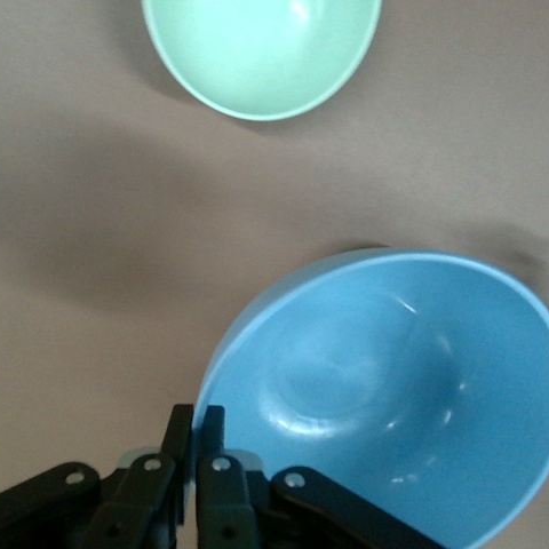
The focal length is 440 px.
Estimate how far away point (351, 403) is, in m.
0.202
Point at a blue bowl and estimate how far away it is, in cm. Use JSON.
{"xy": [408, 374], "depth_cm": 19.6}
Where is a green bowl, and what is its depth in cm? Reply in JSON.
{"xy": [259, 60], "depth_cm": 29.7}
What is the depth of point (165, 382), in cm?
39.3
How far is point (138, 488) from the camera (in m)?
0.105
